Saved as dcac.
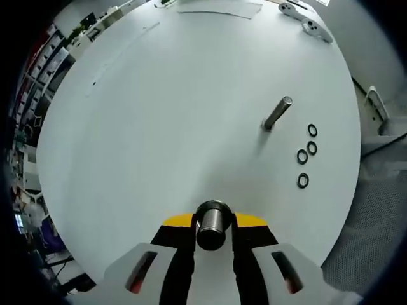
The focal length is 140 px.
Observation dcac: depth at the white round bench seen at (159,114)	16.5 cm
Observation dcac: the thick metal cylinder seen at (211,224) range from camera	7.6 cm
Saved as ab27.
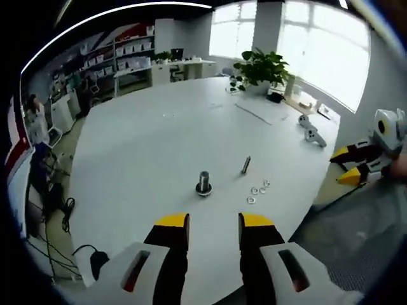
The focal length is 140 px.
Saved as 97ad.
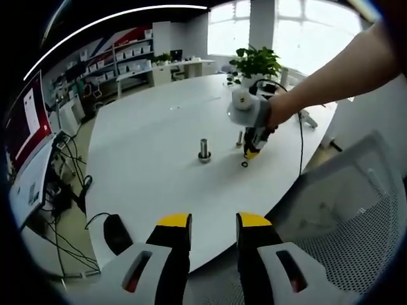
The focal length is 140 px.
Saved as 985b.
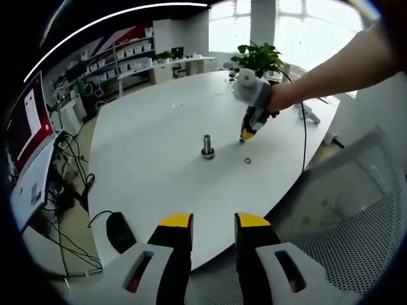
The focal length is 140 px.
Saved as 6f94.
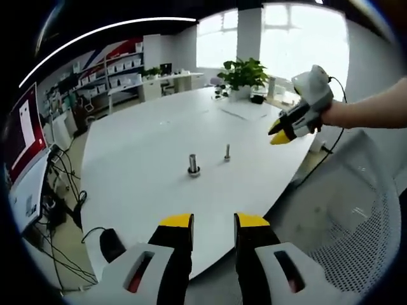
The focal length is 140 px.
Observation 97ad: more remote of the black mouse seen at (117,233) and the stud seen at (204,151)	the stud
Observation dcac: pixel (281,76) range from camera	16.3 cm
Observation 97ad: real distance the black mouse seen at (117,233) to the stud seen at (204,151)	30.4 cm
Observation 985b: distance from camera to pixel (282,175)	33.0 cm
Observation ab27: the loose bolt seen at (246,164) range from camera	32.5 cm
